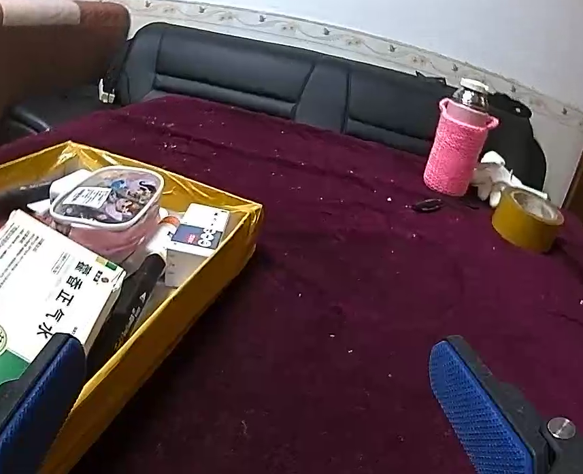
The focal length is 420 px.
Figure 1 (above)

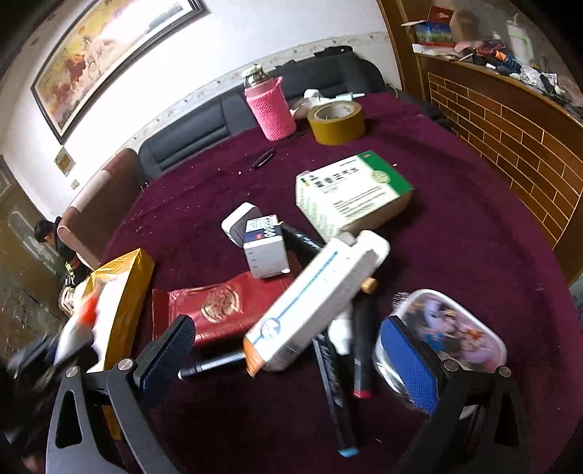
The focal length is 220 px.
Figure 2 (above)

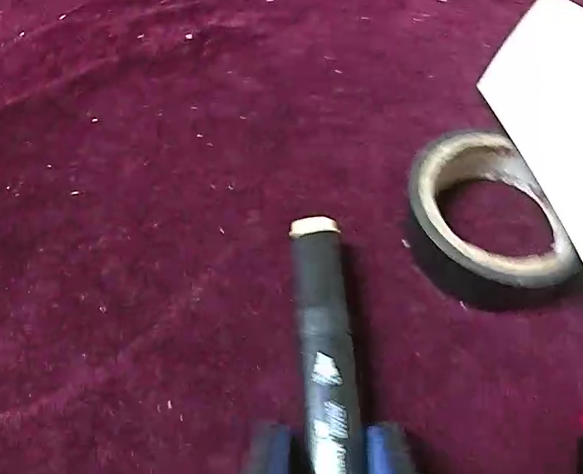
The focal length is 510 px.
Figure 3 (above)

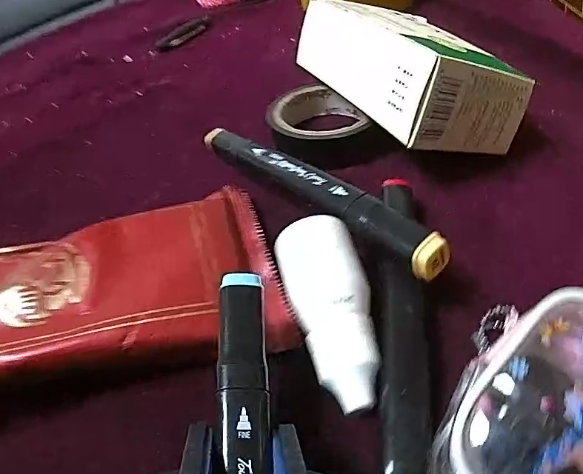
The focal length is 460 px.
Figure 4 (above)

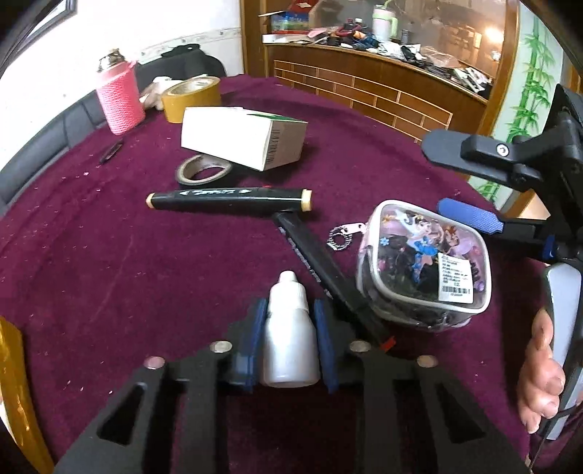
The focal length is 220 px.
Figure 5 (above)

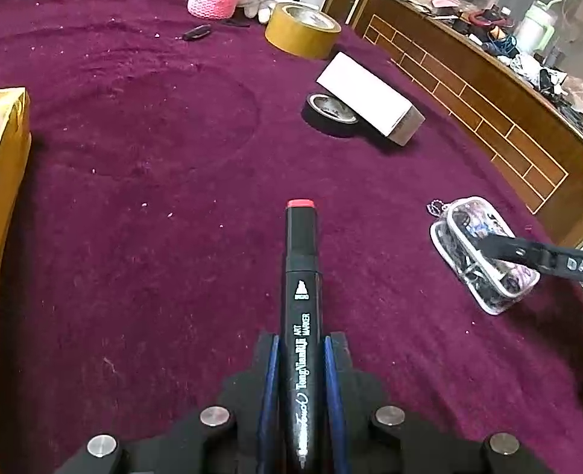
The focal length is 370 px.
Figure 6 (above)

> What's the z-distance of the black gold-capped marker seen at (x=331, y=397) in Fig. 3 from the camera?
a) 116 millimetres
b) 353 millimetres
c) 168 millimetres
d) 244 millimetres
a)
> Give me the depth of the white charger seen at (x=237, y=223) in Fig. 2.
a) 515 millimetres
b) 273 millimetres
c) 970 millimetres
b)
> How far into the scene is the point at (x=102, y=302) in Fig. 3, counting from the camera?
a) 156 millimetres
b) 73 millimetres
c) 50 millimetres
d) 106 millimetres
a)
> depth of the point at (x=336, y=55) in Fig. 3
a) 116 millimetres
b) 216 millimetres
b)
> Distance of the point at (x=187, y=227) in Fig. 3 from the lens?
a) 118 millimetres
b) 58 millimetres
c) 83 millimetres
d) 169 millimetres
d)
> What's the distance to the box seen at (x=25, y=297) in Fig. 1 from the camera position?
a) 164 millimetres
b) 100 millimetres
a)
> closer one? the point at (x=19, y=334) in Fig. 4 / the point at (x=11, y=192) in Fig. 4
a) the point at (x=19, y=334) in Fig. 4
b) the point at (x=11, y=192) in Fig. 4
a)
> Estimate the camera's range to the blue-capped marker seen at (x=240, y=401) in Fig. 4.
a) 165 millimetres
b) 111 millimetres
b)
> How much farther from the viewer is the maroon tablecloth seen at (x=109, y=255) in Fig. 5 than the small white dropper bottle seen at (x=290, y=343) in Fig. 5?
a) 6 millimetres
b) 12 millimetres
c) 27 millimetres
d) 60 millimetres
d)
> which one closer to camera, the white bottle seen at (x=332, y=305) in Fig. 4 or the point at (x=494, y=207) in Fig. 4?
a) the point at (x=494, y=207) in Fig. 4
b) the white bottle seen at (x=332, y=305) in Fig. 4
b)
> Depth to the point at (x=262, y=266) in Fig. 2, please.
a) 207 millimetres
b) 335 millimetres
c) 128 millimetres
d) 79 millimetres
a)
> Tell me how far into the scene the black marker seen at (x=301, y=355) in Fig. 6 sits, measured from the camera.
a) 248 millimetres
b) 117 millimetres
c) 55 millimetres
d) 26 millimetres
b)
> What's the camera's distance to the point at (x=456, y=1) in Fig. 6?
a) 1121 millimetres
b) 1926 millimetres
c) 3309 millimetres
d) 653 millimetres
a)
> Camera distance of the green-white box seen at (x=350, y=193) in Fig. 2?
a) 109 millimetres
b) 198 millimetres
b)
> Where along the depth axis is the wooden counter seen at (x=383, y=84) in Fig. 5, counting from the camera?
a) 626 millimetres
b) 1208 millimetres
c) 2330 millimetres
a)
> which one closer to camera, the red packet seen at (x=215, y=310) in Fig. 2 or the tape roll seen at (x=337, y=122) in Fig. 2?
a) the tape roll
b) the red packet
b)
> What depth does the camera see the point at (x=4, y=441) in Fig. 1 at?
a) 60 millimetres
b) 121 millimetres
a)
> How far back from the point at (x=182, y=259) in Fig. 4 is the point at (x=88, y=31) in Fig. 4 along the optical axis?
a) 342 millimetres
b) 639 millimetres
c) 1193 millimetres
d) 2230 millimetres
a)
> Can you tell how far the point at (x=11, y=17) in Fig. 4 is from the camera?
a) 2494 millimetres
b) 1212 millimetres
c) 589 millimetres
b)
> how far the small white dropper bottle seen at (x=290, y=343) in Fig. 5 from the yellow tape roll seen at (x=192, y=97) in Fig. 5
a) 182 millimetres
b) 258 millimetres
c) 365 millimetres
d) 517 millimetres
c)
